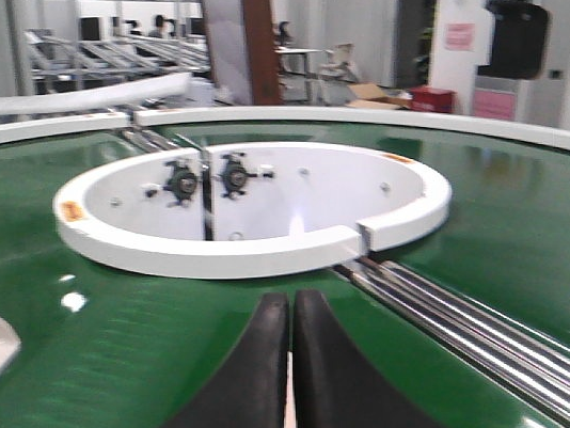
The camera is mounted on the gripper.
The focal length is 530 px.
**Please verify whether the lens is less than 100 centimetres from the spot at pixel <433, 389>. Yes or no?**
yes

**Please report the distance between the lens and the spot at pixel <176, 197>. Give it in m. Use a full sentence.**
The estimated depth of the spot at pixel <176, 197> from the camera is 1.08 metres.

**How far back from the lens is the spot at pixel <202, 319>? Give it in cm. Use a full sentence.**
The camera sees the spot at pixel <202, 319> at a depth of 55 centimetres.

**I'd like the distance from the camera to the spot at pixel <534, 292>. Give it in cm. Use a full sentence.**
The spot at pixel <534, 292> is at a depth of 62 centimetres.

